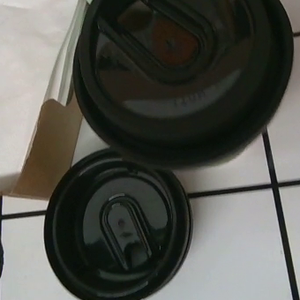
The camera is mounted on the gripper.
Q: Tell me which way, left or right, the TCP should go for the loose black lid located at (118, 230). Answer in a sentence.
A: The loose black lid located at (118, 230) lies to the gripper's left.
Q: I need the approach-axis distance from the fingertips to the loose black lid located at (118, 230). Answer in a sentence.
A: Projected onto the approach axis, the distance from the fingertips to the loose black lid located at (118, 230) comes to 3.7 inches.
